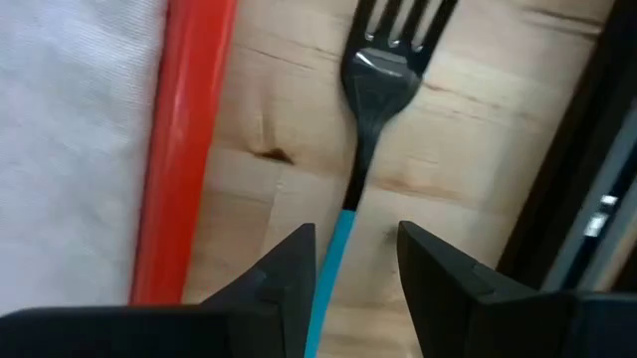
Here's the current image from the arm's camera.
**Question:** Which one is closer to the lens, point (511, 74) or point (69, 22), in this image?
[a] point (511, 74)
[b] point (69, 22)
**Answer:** [b] point (69, 22)

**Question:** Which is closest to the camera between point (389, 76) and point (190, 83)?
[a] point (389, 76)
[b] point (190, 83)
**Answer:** [b] point (190, 83)

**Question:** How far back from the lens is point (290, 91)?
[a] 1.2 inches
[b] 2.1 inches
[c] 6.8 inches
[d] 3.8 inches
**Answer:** [d] 3.8 inches

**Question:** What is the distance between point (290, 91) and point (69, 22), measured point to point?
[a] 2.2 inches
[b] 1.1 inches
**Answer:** [a] 2.2 inches

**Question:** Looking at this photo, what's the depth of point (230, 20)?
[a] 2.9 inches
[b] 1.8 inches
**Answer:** [a] 2.9 inches

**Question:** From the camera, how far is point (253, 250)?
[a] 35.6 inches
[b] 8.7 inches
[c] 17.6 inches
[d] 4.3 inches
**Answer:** [d] 4.3 inches

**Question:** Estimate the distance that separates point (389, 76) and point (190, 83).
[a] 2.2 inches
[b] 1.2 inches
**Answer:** [a] 2.2 inches

